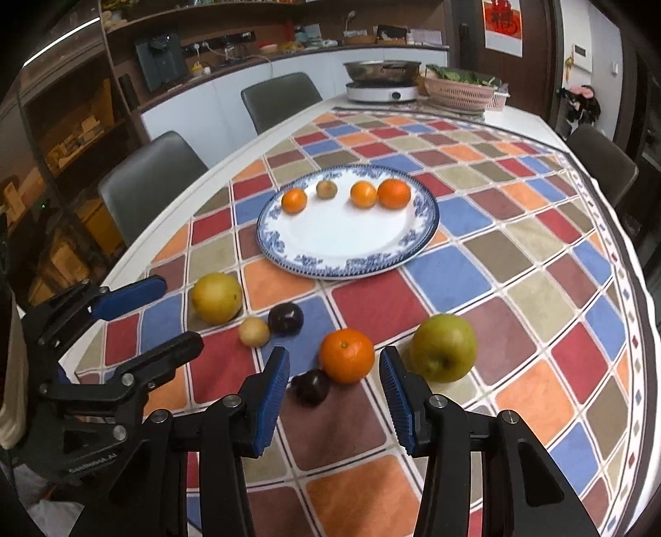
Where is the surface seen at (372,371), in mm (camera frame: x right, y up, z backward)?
(29, -67, -187)

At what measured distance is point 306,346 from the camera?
0.682 ft

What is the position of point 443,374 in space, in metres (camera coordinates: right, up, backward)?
(0.072, -0.060, -0.151)

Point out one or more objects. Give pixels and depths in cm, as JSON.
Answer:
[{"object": "blue-rimmed white plate", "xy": [343, 236], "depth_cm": 27.9}, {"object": "green apple", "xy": [444, 347], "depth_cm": 14.7}, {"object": "big yellow fruit", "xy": [217, 298], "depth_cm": 20.5}, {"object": "small tan fruit", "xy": [254, 331], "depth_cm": 19.9}, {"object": "metal pot", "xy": [381, 72], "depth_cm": 55.5}]

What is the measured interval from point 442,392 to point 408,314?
0.073 meters

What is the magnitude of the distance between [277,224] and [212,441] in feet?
0.898

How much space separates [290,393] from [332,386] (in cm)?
3.4

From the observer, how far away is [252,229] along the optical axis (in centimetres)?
31.9

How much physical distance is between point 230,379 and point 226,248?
175 millimetres

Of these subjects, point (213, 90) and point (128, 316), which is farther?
point (213, 90)

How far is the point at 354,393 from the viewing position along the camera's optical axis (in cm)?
17.8

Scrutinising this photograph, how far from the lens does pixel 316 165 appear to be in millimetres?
409

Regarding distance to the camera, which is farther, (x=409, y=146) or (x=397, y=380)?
(x=409, y=146)

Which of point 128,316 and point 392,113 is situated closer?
point 128,316

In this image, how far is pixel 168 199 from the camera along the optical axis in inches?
27.56

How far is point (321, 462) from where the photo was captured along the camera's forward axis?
0.149 metres

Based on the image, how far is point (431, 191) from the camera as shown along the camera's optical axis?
319 millimetres

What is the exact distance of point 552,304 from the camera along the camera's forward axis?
0.621ft
